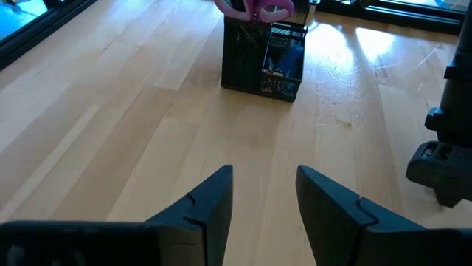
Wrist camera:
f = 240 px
Given the wrist camera frame, should the end effector be moved up or down to point directly at the organizer at (x=262, y=63)?
[A] down
[B] up
Answer:
[B] up
How far do the fingertips need to slide left or right to match up with the organizer at (x=262, y=63)?
Answer:
2 cm to the right
How far is the organizer at (x=262, y=63) in front of your fingers, counting only the direction they point?
[A] 20 cm
[B] 4 cm
[C] 9 cm
[D] 2 cm
Answer:
[A] 20 cm
